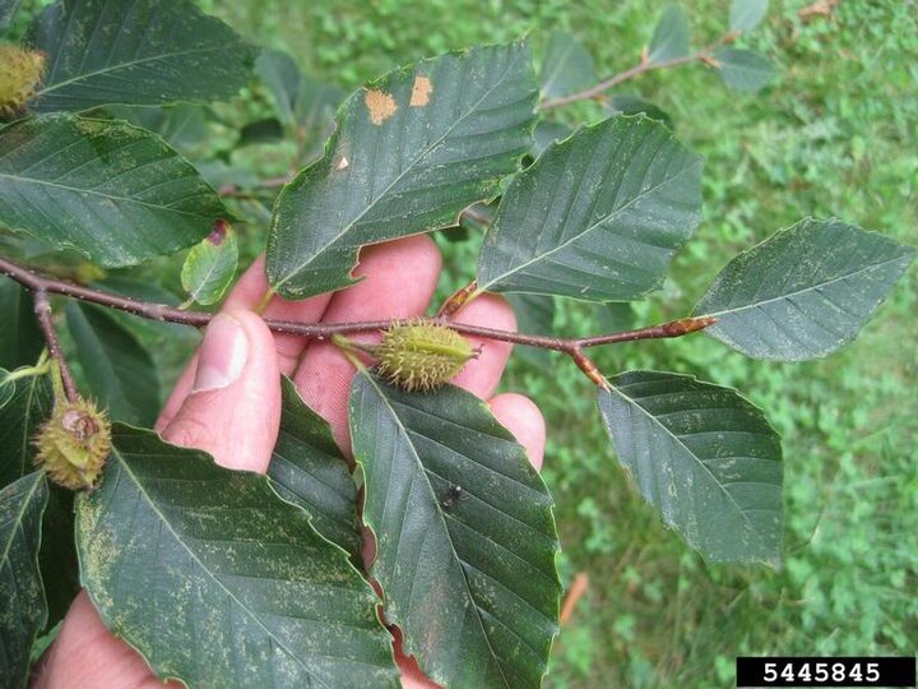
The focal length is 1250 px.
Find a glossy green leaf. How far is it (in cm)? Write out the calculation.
Location: (457, 535)
Endpoints: (365, 371), (513, 685)
Apparent span = √((513 − 365)² + (685 − 371)²) = 347 px
Real span ≈ 8.0 cm
Depth = focal length × real span / apparent span = 1250 × 8.0 / 347 = 28.8 cm
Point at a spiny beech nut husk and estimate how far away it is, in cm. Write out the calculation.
Location: (422, 355)
Endpoints: (376, 357), (477, 351)
Apparent span = √((477 − 376)² + (357 − 351)²) = 101 px
Real span ≈ 2.4 cm
Depth = focal length × real span / apparent span = 1250 × 2.4 / 101 = 29.7 cm
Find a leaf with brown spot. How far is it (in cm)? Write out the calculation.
Location: (404, 163)
Endpoints: (269, 273), (529, 61)
Apparent span = √((529 − 269)² + (273 − 61)²) = 335 px
Real span ≈ 8.2 cm
Depth = focal length × real span / apparent span = 1250 × 8.2 / 335 = 30.6 cm
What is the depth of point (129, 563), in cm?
27.0
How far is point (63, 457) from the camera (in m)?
0.274
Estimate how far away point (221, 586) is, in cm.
26.8
